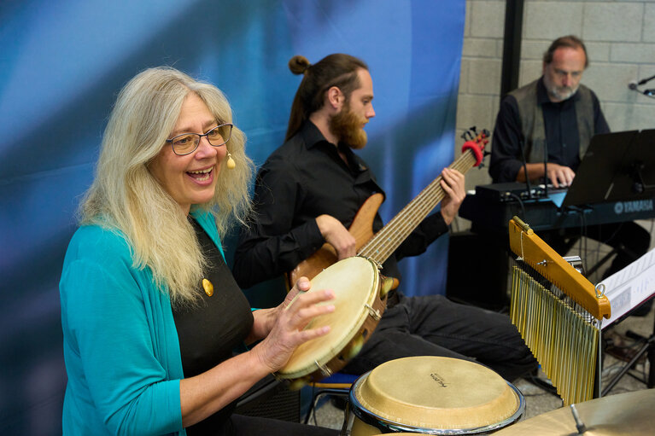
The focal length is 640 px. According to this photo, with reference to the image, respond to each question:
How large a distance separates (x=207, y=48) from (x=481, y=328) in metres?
1.37

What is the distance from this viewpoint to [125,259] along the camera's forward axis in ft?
4.18

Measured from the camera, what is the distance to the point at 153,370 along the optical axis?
1.26 m

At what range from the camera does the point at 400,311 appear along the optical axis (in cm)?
235

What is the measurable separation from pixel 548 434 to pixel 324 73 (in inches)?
66.4

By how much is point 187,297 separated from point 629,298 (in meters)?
0.97

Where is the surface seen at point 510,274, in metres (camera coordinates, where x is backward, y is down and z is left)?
(-4.42, 0.39, -1.26)

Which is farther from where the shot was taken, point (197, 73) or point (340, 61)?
point (340, 61)

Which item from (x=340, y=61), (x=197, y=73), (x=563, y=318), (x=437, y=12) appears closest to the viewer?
(x=563, y=318)

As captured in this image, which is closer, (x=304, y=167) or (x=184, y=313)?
(x=184, y=313)

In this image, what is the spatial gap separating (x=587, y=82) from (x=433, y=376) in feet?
11.1

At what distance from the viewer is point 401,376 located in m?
1.49

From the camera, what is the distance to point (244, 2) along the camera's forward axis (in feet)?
7.18

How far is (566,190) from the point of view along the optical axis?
2.98 meters

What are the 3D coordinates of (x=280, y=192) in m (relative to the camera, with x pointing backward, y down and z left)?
(-2.23, -0.09, 0.16)

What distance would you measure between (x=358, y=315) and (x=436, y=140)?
2.17 metres

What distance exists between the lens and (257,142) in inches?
93.4

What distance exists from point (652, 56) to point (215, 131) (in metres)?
3.53

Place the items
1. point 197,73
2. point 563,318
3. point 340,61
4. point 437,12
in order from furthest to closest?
point 437,12, point 340,61, point 197,73, point 563,318

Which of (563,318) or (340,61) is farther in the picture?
(340,61)

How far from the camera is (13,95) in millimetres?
1552

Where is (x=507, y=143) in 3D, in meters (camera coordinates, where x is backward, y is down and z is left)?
(-3.74, -0.43, -1.05)

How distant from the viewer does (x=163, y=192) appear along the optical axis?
142 cm
